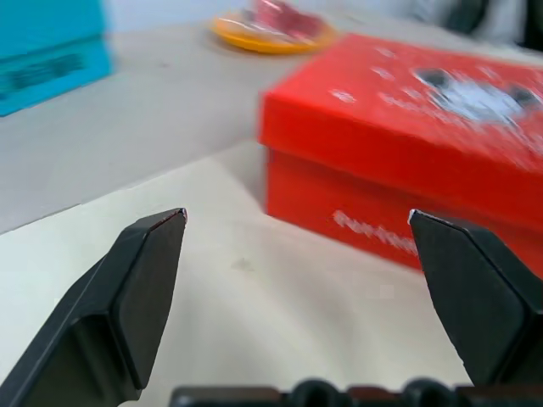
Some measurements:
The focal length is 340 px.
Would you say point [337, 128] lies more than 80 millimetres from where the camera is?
Yes.
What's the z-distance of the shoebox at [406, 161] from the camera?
About 151 millimetres.
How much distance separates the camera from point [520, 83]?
Maybe 205 millimetres.
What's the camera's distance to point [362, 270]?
183 millimetres.
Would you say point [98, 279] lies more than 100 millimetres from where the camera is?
No.
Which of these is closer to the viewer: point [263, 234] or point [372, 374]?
Point [372, 374] is nearer.
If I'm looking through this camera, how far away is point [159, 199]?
It's roughly 222 millimetres from the lens.
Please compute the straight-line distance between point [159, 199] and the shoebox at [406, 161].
Close to 153 millimetres.
